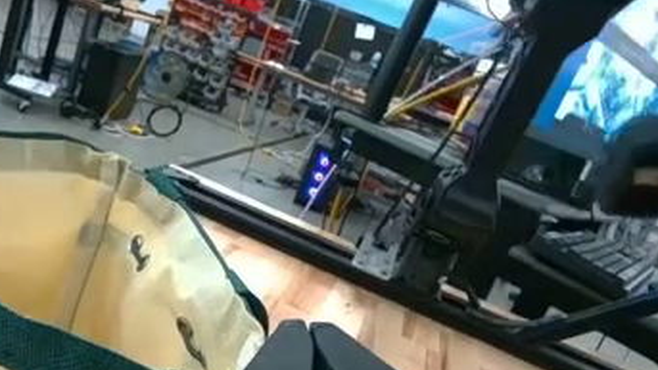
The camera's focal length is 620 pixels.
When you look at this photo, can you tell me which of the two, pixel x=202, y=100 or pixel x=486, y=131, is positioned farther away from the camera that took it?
pixel x=202, y=100
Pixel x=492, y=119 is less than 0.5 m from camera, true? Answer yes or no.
no
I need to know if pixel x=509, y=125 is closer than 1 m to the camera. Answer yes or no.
yes
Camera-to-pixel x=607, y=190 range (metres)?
0.352 m
